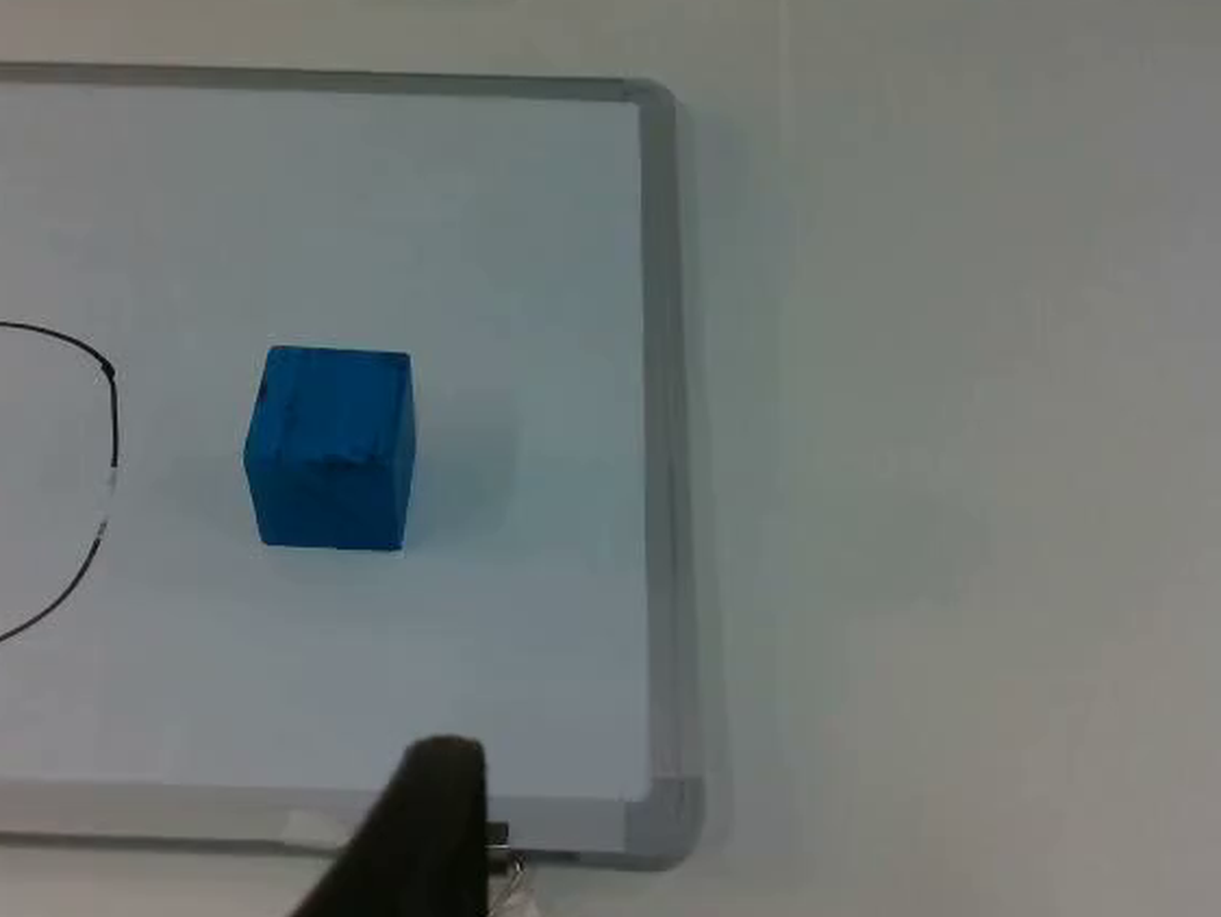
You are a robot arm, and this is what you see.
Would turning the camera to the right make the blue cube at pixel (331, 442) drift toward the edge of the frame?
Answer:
yes
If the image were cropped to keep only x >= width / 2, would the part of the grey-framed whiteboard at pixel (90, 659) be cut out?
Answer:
yes
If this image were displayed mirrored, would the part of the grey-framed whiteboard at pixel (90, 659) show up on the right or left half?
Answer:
right
